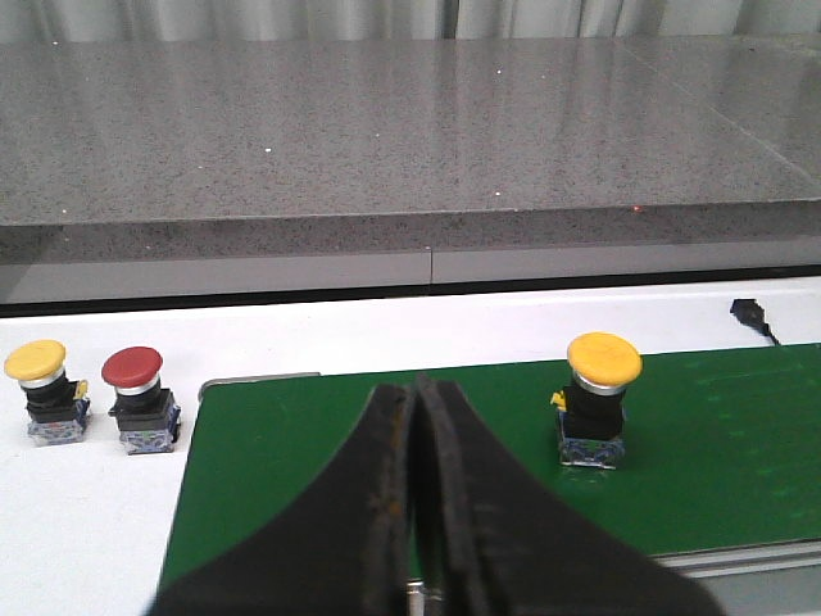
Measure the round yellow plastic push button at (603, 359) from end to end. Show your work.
Physical size ≈ 3.9 cm
Opposite edges: (568, 359), (640, 359)
Size in the image = 640 - 568 = 72 px
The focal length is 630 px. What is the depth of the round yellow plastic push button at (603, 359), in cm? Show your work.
Depth = focal length · physical size / size in the image = 630 · 3.9 / 72 = 34.1 cm
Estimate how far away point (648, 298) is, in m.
0.623
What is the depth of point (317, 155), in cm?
67.3
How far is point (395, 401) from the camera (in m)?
0.108
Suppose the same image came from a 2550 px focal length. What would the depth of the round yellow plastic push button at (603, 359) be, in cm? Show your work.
Depth = focal length · physical size / size in the image = 2550 · 3.9 / 72 = 138.1 cm
